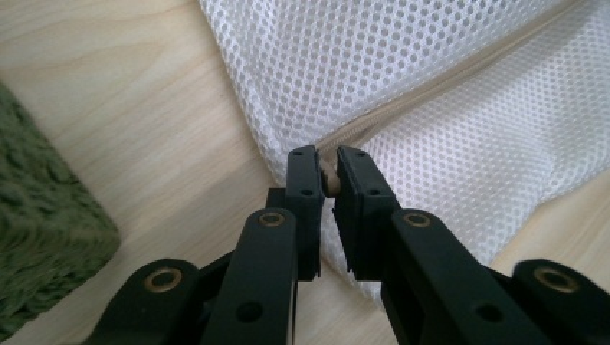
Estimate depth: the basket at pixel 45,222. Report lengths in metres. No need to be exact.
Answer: 0.06 m
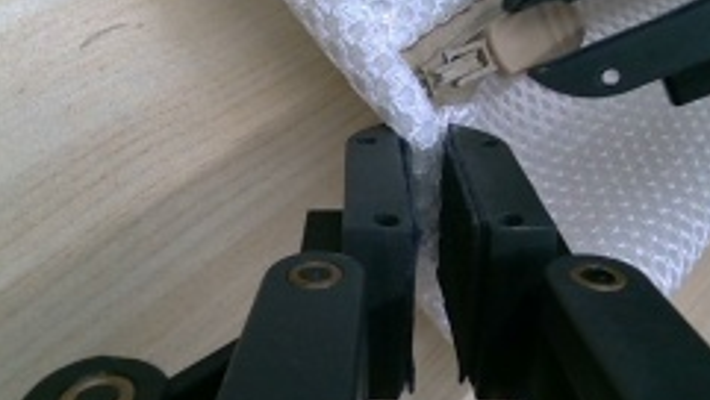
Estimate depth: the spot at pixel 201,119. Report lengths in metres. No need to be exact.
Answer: 0.12 m
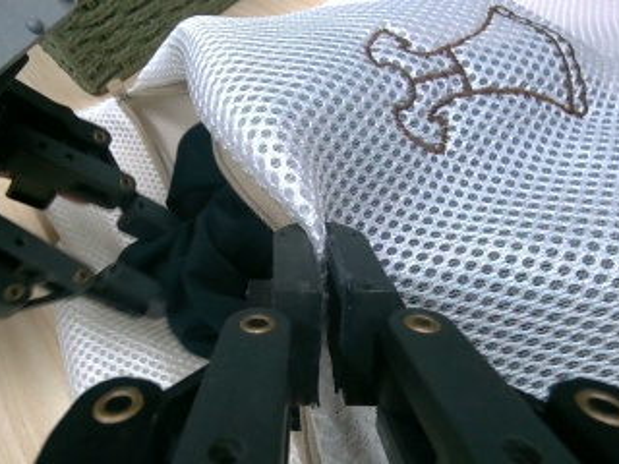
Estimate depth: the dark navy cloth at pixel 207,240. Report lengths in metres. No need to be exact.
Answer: 0.17 m
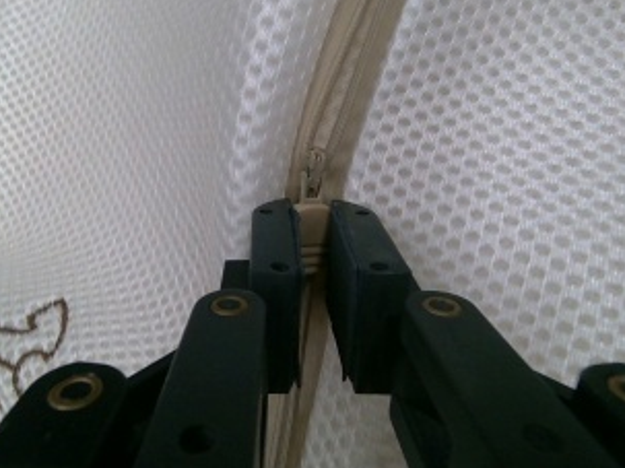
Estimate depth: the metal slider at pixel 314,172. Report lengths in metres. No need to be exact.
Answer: 0.11 m
